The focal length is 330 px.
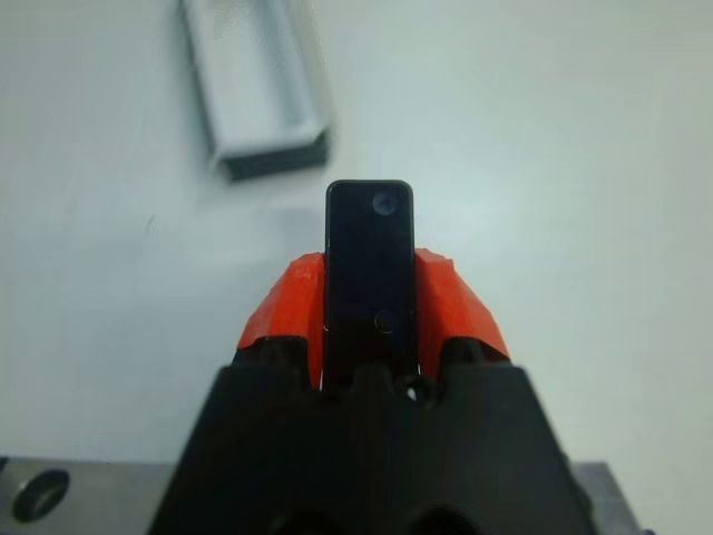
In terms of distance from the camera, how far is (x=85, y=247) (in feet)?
0.421

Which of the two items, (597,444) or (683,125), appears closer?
(597,444)

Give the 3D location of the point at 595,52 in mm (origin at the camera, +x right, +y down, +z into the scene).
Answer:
(122, -126, 174)

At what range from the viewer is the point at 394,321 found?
103mm

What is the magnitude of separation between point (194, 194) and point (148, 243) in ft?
0.087

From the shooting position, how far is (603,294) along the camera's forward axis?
0.490ft

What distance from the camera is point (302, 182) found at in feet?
0.469

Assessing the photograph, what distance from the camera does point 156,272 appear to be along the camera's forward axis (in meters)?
0.130

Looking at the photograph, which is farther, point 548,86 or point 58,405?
point 548,86

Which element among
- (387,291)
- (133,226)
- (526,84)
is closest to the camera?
(387,291)

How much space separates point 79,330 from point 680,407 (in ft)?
0.822

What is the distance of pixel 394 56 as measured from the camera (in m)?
0.159

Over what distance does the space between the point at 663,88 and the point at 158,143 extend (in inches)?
10.07

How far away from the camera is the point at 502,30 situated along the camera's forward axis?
169 mm

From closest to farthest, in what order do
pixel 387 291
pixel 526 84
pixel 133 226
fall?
pixel 387 291
pixel 133 226
pixel 526 84

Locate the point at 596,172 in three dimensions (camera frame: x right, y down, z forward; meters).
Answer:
(0.111, -0.057, 0.161)

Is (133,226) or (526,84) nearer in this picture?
(133,226)

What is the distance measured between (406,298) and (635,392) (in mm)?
119

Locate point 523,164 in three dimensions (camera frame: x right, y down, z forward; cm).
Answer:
(7.4, -5.9, 15.7)

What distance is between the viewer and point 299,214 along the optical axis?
0.140 m

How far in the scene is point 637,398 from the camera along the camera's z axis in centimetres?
14.2

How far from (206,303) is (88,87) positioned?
10.9 cm
